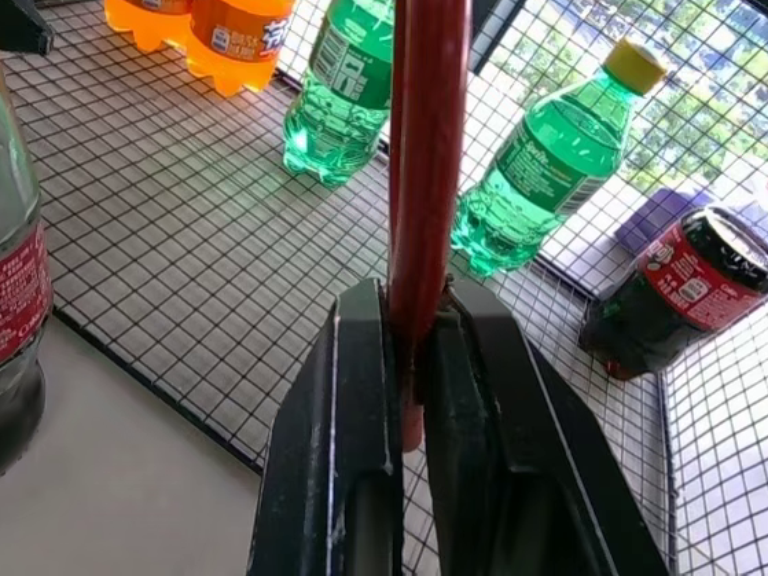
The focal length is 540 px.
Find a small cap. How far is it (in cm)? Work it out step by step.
Position in the image: (629, 61)
Edges: (612, 48), (655, 83)
Span in the image = √((655 - 612)² + (83 - 48)²) = 55 px
Actual span ≈ 2.9 cm
Distance from the camera = focal length · actual span / span in the image = 540 · 2.9 / 55 = 28.5 cm
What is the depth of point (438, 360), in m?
0.072
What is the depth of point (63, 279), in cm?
22.6
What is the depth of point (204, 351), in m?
0.234
